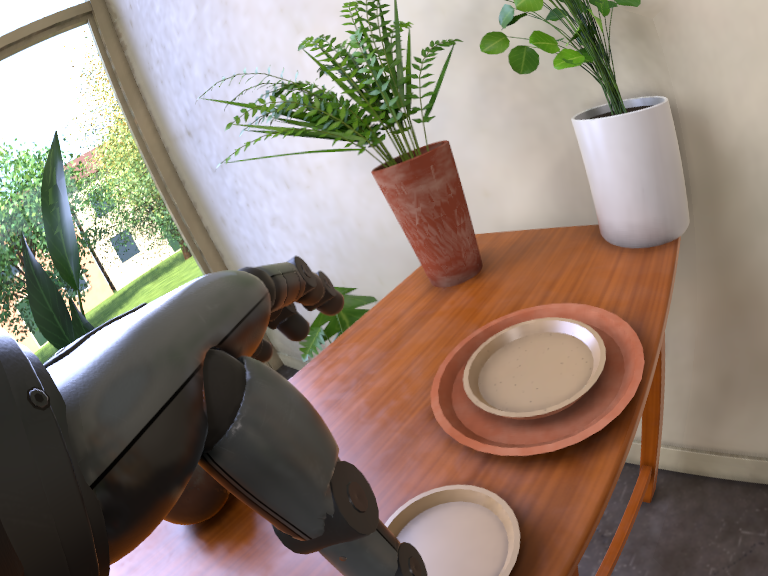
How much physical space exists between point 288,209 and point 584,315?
3.672 feet

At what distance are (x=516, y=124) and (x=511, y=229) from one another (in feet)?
0.740

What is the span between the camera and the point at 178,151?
1717 mm

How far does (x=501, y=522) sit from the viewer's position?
240 millimetres

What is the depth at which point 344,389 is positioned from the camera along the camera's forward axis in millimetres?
489

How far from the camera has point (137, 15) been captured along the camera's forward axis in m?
1.290

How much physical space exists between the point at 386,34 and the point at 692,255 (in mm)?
631

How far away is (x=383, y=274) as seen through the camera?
1.175 meters

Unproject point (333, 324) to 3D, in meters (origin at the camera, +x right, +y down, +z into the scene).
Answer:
(-0.133, 0.096, 1.044)

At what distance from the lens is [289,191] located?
1.259 metres

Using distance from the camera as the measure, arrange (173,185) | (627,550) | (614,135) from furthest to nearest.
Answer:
(173,185) > (627,550) > (614,135)

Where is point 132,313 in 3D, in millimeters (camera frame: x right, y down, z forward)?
(-60, 6, 82)

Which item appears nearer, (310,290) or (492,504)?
(310,290)

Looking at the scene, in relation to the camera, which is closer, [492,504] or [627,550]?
[492,504]

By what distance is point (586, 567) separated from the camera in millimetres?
697

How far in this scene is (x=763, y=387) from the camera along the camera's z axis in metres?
0.529

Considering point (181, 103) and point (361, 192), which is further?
point (181, 103)

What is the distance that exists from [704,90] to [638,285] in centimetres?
33.1

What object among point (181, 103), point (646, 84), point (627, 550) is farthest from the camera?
point (181, 103)

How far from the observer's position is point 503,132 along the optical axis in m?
0.680

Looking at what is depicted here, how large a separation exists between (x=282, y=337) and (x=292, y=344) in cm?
8.6

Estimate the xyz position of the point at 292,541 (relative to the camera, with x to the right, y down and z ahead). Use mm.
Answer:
(-25, 68, 90)

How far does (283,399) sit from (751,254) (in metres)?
0.743
